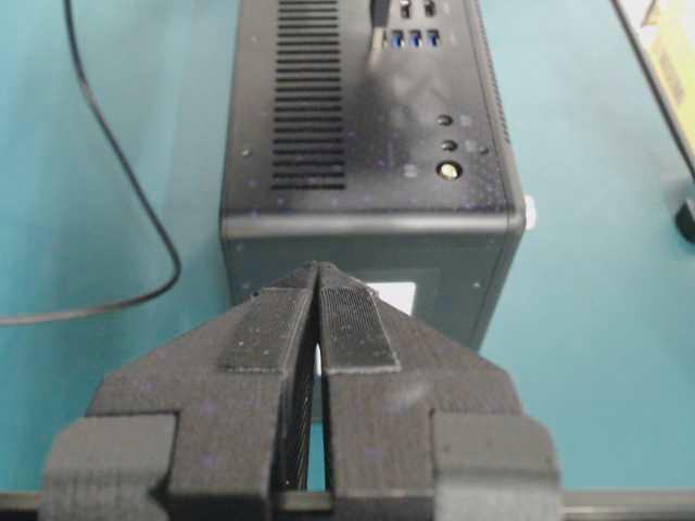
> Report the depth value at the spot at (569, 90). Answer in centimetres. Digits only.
60.8
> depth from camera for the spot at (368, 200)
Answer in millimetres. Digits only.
276
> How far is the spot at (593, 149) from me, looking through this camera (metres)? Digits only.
0.568
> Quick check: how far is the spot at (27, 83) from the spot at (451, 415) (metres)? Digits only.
0.598
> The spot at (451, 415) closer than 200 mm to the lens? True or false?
True.
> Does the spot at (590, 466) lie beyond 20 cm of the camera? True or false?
True.
